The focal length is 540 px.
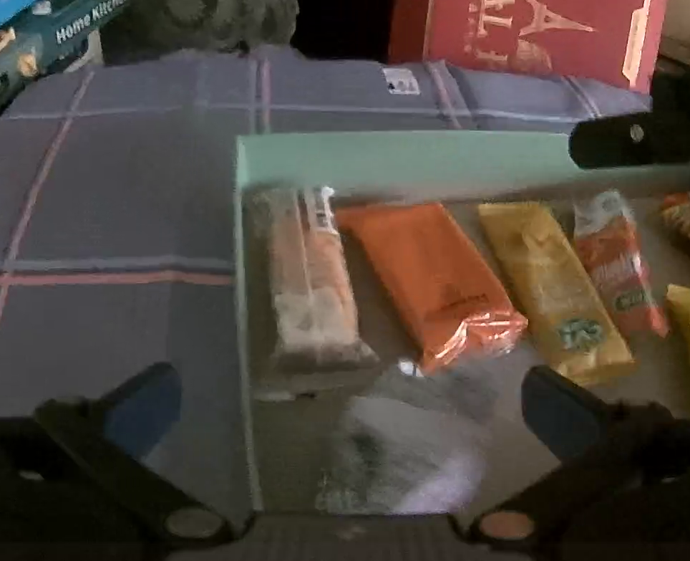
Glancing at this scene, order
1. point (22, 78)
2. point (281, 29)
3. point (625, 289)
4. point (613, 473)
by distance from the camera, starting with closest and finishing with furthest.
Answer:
point (613, 473)
point (625, 289)
point (22, 78)
point (281, 29)

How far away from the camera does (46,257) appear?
11.26 inches

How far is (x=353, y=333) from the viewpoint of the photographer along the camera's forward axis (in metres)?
0.24

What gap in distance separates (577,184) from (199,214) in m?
0.26

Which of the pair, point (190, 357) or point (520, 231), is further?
point (520, 231)

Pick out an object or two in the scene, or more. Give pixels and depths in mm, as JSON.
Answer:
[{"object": "shallow mint-green cardboard box", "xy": [401, 151], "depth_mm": 306}, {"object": "small red-and-white sachet", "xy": [615, 260], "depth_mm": 302}, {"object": "pale beige wrapped bar", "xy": [308, 296], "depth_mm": 250}, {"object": "flat orange foil packet", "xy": [436, 283], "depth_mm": 270}, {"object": "grey-blue plaid cloth", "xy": [93, 209], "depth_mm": 315}]

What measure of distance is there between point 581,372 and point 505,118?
0.850 feet

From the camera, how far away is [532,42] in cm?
55.1

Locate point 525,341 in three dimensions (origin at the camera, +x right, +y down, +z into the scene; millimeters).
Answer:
(97, 34, 275)

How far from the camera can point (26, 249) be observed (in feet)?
0.94

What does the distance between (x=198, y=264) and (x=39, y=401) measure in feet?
0.39

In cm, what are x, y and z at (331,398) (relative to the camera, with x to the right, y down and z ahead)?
(-0.6, 5.4, 24.1)

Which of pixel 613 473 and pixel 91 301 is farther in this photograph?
pixel 91 301

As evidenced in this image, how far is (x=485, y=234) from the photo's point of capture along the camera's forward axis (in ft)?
1.05

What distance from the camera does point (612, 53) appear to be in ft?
1.80

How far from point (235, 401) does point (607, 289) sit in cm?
22.1

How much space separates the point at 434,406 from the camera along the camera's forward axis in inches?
9.70

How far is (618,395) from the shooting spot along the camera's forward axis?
0.847 ft
